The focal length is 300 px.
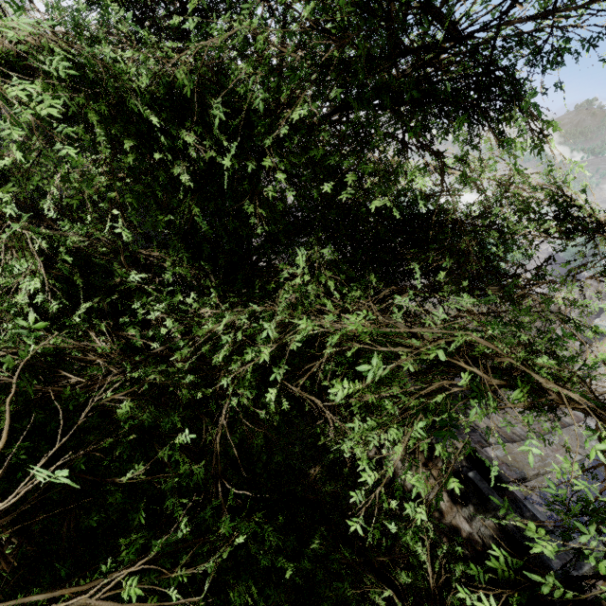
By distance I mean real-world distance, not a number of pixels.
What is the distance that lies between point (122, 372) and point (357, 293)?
2.73 meters

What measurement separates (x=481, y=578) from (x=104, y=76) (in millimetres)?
3966

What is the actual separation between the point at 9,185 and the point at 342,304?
2.73 meters

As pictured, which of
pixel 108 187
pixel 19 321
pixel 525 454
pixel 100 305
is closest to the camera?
pixel 19 321

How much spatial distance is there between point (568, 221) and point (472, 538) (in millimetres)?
4896

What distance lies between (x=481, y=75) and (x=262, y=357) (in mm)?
2526

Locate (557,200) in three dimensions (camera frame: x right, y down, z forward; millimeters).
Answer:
(3458, -1397, 4121)

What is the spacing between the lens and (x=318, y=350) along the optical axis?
3990 mm

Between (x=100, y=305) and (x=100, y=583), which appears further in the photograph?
(x=100, y=305)

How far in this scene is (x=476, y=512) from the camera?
181 inches

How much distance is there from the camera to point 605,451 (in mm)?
1946

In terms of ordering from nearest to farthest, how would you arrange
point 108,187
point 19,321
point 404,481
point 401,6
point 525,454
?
point 19,321, point 401,6, point 108,187, point 404,481, point 525,454

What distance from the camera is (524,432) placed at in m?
13.7

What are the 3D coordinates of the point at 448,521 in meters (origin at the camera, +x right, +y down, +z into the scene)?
(2.43, 3.66, 5.07)

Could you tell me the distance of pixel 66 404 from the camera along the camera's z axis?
7.89ft

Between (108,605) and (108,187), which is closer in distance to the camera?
(108,605)

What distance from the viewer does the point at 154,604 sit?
1.40 metres

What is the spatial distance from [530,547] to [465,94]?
17.1 feet

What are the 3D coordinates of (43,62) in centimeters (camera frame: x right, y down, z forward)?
(-164, -152, 191)

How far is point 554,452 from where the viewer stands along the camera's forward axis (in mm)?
12539

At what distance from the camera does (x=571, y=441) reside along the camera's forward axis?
13.3m

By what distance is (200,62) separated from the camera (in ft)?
7.07

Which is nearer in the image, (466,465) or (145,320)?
(145,320)
